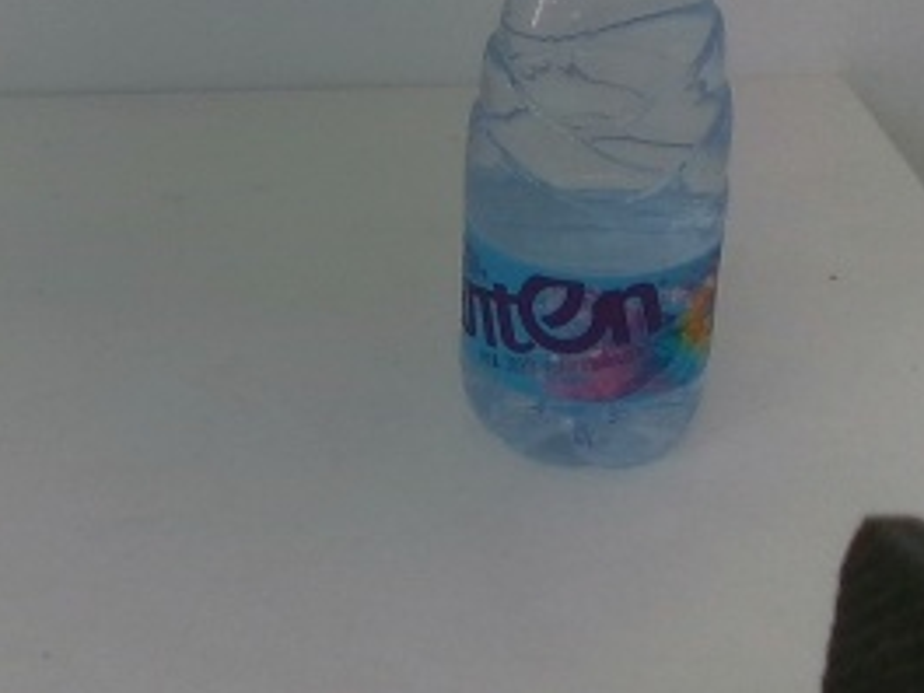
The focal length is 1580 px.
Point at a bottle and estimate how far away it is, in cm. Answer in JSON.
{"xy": [600, 106], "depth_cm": 36.6}
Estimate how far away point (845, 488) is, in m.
0.406
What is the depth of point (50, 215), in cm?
54.8
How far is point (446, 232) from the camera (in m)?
0.532
